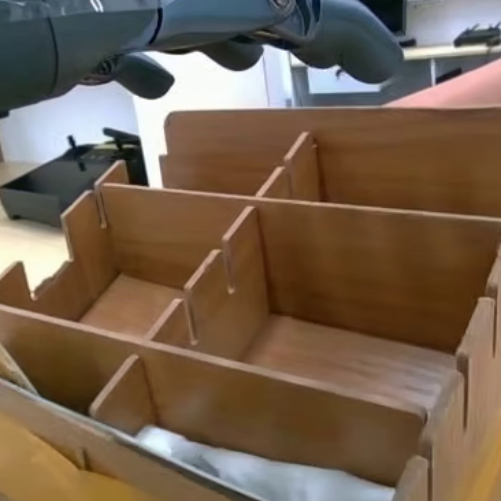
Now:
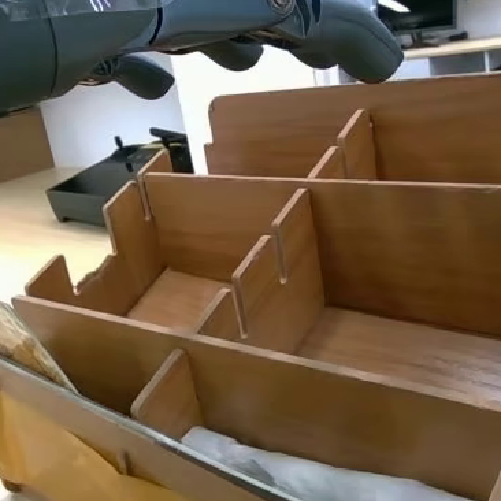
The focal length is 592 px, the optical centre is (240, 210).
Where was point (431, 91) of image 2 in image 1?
[369, 119]
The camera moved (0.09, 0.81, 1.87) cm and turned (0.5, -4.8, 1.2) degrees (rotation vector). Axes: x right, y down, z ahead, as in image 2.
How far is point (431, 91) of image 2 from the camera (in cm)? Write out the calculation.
Same point in image 1: (369, 119)
Lens distortion: small
Corrected for the turn = (369, 119) rotated by (-0.5, 4.8, -1.2) degrees = (420, 119)
Disparity in y = 119 - 91 = 28 px
Pixels from centre = 119 - 210 = -91 px
Depth = (focal length × move down - pixels from centre × move ahead) / disparity = (592 × 0.81 - (-91) × 1.87) / 28 = (479.52 - (-170.17)) / 28 = 649.69 / 28 = 23.2 cm
